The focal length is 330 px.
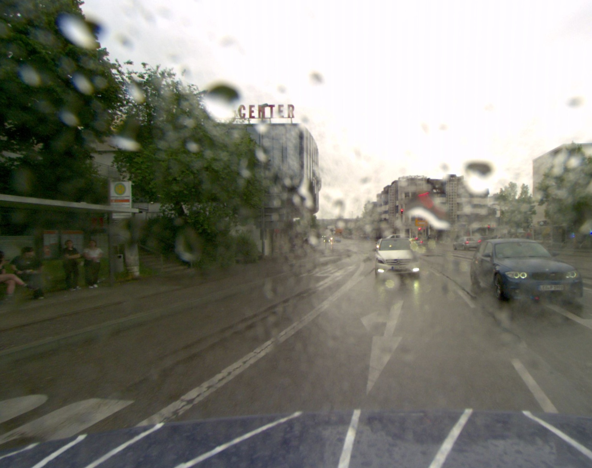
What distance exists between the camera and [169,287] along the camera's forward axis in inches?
495

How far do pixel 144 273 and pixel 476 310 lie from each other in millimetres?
12914

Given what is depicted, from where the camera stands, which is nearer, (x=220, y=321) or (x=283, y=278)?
(x=220, y=321)

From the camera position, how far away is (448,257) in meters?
22.7

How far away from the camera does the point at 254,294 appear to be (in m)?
11.4

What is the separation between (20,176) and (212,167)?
984 centimetres

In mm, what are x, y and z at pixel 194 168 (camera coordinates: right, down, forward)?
(-4216, -2830, 15819)

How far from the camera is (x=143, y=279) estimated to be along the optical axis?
13816mm

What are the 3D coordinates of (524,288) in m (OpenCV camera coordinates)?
(5.18, 1.22, 6.58)

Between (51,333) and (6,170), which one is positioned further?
(6,170)

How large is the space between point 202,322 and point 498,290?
22.2 feet

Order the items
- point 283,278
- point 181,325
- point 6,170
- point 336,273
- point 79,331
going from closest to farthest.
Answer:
point 79,331, point 181,325, point 283,278, point 336,273, point 6,170

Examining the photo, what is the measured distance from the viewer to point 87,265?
1156 centimetres

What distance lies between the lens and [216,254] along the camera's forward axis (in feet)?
60.3

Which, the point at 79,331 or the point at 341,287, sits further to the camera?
the point at 341,287

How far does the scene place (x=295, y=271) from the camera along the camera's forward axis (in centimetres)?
1602

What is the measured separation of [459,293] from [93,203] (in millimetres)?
20008

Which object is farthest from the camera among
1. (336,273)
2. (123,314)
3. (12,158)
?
(12,158)

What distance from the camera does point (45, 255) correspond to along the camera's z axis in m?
10.9

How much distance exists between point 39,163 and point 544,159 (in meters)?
61.4

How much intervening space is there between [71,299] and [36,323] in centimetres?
266

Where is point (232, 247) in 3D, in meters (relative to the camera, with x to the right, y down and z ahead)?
(-3.38, 0.82, 19.95)

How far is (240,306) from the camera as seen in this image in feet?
29.4
